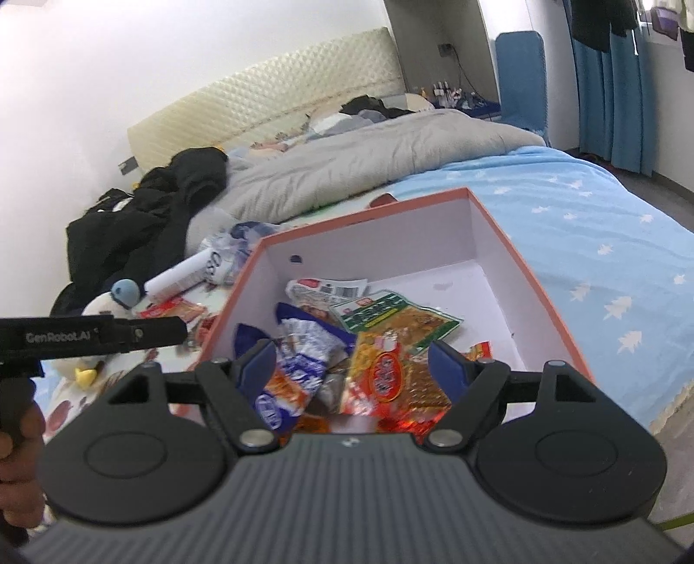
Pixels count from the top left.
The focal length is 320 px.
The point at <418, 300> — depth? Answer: I'd say 42.5 centimetres.
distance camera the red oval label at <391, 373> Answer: About 29.2 centimetres.
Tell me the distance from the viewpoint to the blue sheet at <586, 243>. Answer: The blue sheet at <586, 243> sits about 39.8 centimetres away.
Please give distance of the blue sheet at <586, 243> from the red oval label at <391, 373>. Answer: Roughly 36.7 centimetres.
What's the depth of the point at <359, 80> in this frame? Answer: That's 174.4 centimetres.
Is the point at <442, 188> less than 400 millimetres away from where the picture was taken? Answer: no
